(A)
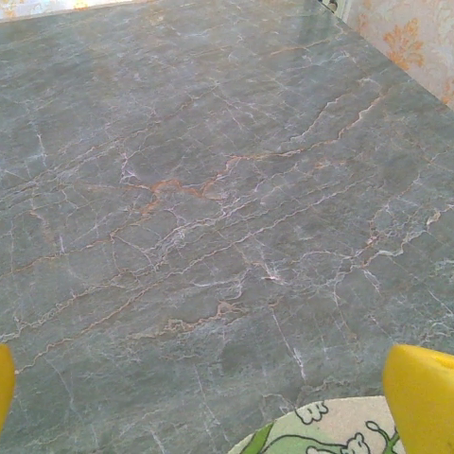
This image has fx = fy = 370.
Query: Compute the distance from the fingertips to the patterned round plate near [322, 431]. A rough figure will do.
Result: roughly 7 cm
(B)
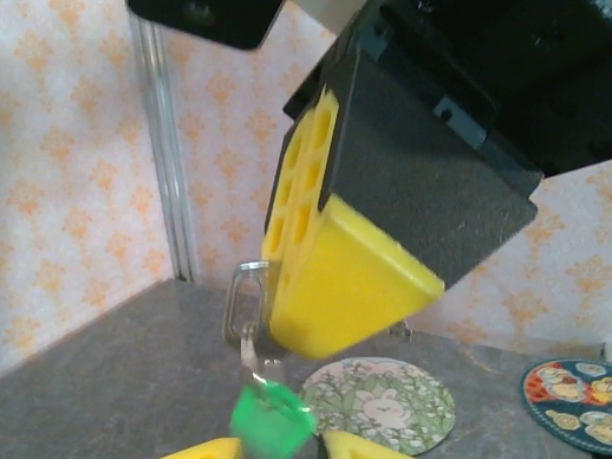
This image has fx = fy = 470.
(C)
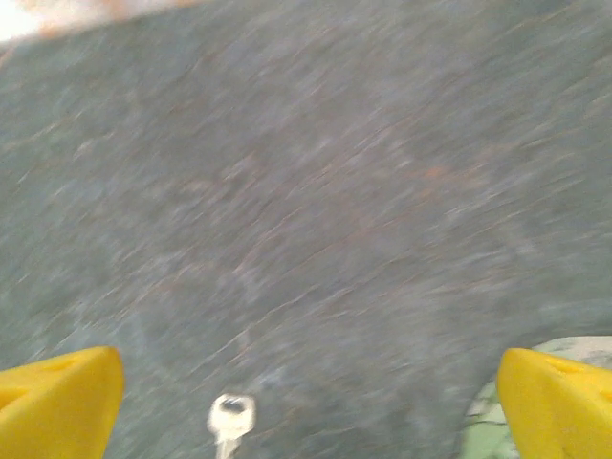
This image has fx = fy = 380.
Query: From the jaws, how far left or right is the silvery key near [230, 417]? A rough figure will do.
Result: left 5 cm
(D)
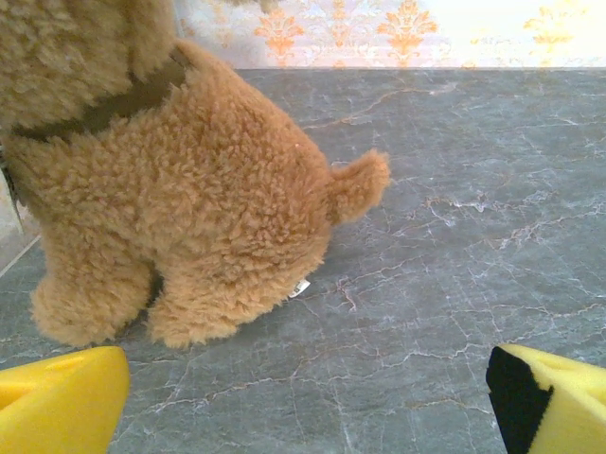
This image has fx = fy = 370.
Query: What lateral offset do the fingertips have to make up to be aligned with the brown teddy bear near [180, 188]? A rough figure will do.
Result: left 5 cm
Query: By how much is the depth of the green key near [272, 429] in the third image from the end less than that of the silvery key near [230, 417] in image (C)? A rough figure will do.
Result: 10 cm
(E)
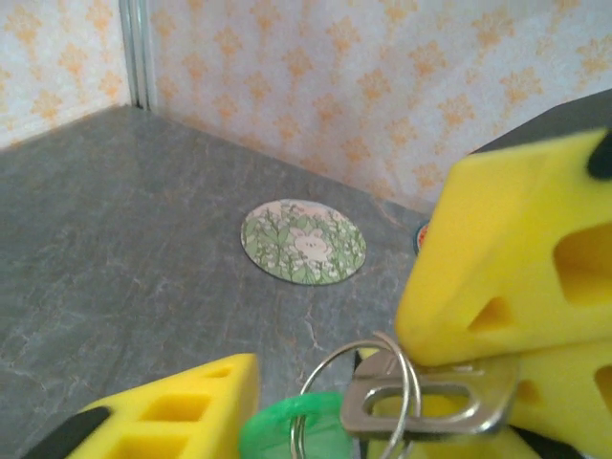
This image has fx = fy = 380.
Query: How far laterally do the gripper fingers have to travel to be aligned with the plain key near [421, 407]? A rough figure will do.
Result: right 2 cm
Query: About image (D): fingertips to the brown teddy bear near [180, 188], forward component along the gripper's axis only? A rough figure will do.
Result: roughly 7 cm
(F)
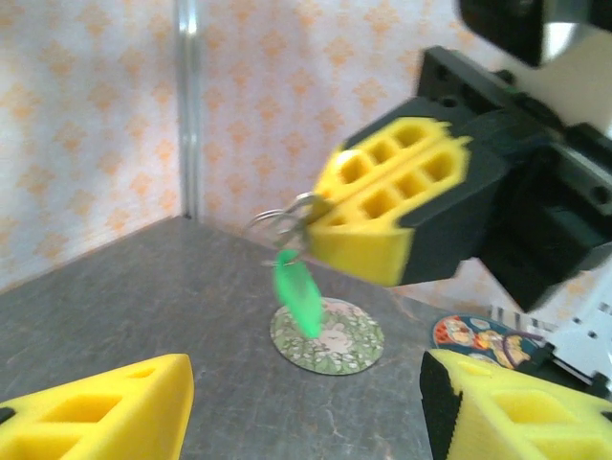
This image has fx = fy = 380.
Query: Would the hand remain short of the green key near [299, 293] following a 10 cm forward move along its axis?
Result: no
